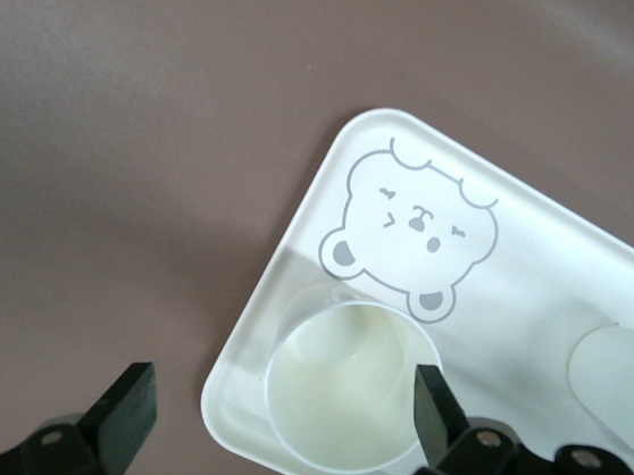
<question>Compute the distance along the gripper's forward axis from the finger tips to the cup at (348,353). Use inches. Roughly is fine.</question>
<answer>4 in more.</answer>
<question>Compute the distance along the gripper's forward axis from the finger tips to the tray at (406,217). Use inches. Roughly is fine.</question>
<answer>4 in more.</answer>
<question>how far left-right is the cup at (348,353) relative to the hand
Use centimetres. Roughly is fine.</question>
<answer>Maybe 3 cm to the right.</answer>
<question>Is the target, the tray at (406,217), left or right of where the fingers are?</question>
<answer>Right, no doubt.</answer>
